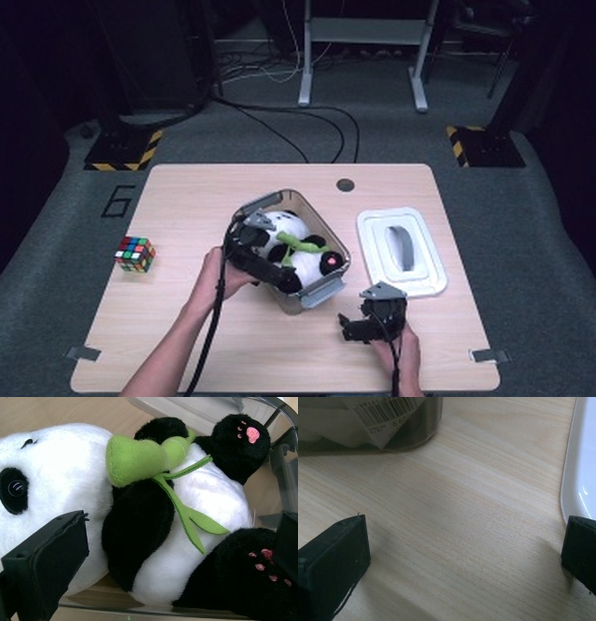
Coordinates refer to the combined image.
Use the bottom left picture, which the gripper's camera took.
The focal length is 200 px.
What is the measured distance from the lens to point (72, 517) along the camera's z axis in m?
0.087

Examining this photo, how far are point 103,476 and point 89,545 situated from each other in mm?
42

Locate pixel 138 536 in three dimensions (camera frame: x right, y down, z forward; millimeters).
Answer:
(-6, 15, 113)

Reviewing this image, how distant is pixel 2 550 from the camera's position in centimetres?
12.1

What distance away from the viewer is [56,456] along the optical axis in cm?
11.5

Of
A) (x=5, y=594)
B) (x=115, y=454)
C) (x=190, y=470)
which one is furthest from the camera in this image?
(x=190, y=470)

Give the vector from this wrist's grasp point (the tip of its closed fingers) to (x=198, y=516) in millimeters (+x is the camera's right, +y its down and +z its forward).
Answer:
(11, -4, 0)

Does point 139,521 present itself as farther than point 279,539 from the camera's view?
Yes

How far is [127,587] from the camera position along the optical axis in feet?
0.444

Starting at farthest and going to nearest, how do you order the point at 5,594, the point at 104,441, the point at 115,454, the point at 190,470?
the point at 104,441
the point at 190,470
the point at 115,454
the point at 5,594

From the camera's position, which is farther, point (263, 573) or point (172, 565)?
point (172, 565)

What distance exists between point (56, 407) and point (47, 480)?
248 millimetres

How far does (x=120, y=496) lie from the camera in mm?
121

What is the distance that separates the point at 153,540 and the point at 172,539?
13 millimetres

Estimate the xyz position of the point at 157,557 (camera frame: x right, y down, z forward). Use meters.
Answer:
(0.005, 0.029, 0.121)

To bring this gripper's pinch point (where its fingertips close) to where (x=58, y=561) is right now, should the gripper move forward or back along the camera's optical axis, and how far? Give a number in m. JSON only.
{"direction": "back", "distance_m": 0.039}

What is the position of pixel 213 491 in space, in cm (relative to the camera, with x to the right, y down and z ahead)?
(4.2, -1.1, 12.9)

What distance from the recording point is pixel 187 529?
4.10 inches

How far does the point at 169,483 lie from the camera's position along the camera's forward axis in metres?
0.114

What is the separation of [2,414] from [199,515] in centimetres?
32.5

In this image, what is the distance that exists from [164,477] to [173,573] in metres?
0.056

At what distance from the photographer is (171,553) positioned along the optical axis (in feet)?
0.390

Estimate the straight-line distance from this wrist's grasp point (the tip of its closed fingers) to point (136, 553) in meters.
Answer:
0.031

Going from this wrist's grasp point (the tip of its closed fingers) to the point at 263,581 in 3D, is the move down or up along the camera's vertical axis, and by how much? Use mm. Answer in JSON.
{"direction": "down", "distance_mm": 27}

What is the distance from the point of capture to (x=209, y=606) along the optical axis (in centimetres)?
11.5

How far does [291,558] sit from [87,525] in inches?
4.06

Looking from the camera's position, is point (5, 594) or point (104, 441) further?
point (104, 441)
